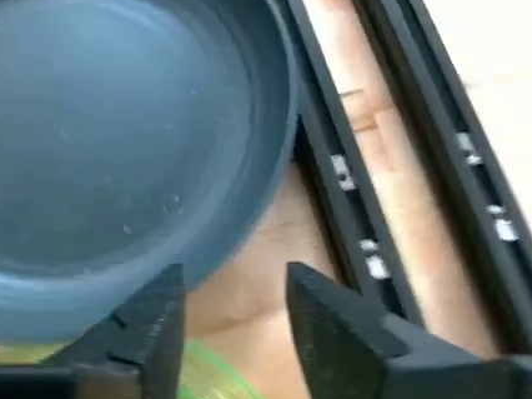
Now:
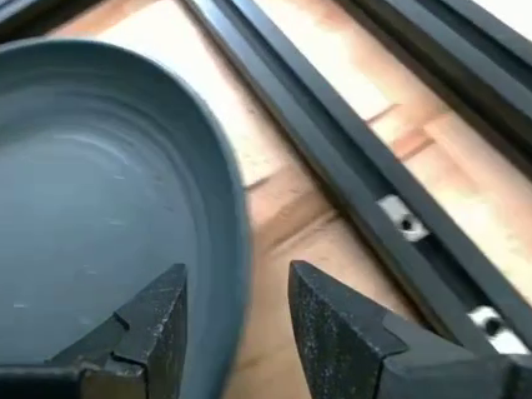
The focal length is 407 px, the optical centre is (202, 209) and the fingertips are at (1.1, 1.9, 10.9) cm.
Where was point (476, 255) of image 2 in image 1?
[378, 212]
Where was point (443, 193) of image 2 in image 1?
[372, 164]
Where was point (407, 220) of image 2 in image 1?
[344, 175]
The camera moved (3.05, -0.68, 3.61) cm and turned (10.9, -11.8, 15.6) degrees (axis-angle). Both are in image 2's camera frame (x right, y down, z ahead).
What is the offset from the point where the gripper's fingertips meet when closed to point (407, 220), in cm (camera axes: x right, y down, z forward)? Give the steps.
Match in image 1: (344, 175)
Lens distortion: small
With the camera's turn undone = (344, 175) rotated by (-10.9, 11.8, -15.6) degrees = (439, 200)
Disparity in x = 439 - 407 = 32 px
Pixels from centre = 439 - 202 = 237 px
Depth = (focal length * move right - pixels from centre * move ahead) / disparity = (407 * 3.05 - 237 * 3.61) / 32 = (1241.35 - 855.57) / 32 = 385.78 / 32 = 12.1 cm
Right of the camera = (x - centre x) * depth / focal length = (407 - 202) * 12.1 / 407 = 6.1 cm
Down from the camera = (y - centre y) * depth / focal length = (220 - 209) * 12.1 / 407 = 0.3 cm
Offset = (right, down, depth) - fingertips = (6.1, 0.3, 12.1) - (1.1, 1.9, 10.9) = (5.0, -1.6, 1.2) cm
If I closed now, would that point be between the fingertips? no
